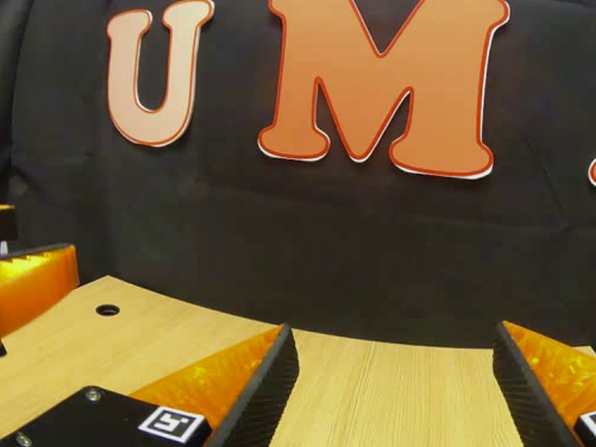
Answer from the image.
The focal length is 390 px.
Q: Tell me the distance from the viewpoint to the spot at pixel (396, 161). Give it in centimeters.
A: 45.7 centimeters
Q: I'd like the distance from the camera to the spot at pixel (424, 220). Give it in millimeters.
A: 479 millimeters
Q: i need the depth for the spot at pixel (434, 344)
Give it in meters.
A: 0.561 meters
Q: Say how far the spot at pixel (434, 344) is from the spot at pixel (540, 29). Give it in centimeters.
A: 55.0 centimeters
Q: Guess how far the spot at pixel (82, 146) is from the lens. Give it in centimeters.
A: 66.0 centimeters
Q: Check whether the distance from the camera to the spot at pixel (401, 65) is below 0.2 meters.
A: No
